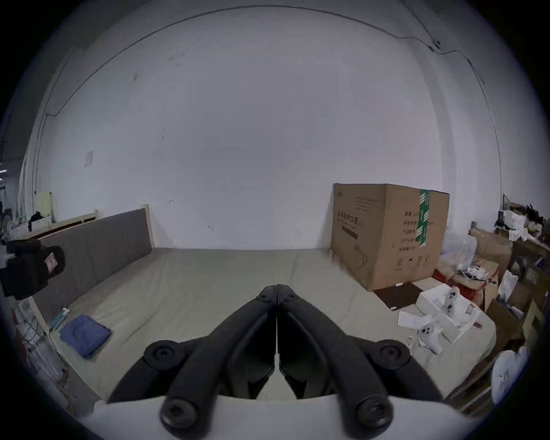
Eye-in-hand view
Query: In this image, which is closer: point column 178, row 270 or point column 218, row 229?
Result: Point column 178, row 270 is closer to the camera.
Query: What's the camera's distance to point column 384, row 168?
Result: Roughly 1100mm from the viewpoint.
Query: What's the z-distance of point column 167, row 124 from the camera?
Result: Estimated at 979mm.
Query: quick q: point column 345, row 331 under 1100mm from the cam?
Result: yes
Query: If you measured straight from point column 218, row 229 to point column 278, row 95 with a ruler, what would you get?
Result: I'd say 1107mm.
